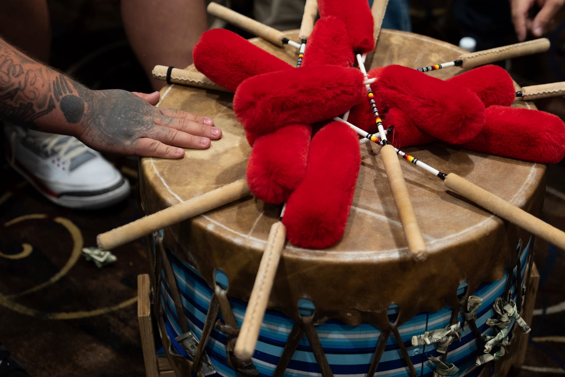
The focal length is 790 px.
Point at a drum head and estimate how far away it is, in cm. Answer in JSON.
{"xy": [369, 221], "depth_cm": 117.0}
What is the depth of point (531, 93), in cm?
138.3
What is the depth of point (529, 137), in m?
1.25
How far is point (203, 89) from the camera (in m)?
1.47
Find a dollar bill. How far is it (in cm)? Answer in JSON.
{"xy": [438, 335], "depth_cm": 120.0}
